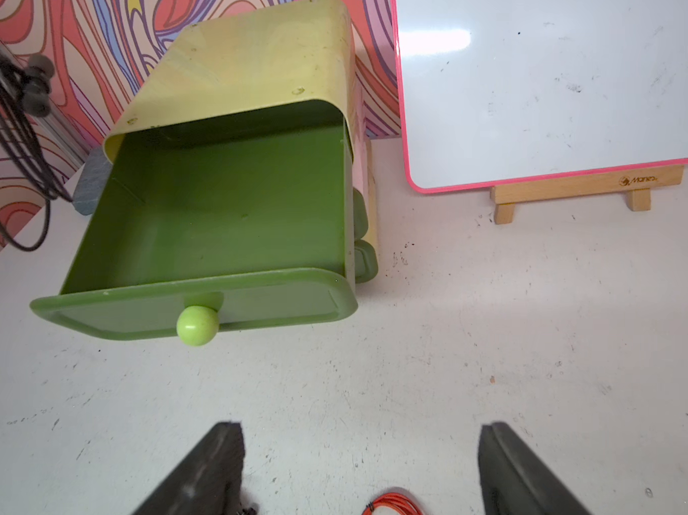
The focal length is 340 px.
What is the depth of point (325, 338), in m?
0.382
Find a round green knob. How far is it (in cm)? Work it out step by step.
Position in the image: (197, 327)
Endpoints: (197, 306), (197, 345)
Size in pixels = 345 - 306 = 39 px
True size ≈ 2.2 cm
Distance = focal length · true size / size in pixels = 340 · 2.2 / 39 = 19.2 cm
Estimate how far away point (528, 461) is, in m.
0.076
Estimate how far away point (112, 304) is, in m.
0.205
